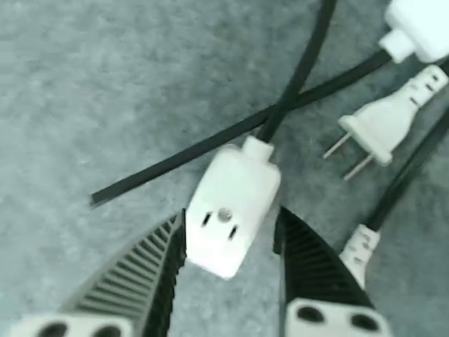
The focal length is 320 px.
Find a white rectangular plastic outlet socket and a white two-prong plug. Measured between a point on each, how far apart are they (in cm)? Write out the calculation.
White rectangular plastic outlet socket: pixel (236, 190), depth ≈ 14.1 cm
White two-prong plug: pixel (382, 127), depth ≈ 14.6 cm
Offset across the image ≈ 7.2 cm
Depth offset = 14.6 - 14.1 = 0.5 cm
Total distance = √(offset across the image² + depth offset²) = √(7.2² + 0.5²) = 7.2 cm
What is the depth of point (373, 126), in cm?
14.6
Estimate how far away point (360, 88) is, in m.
0.15
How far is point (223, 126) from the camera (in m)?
0.16
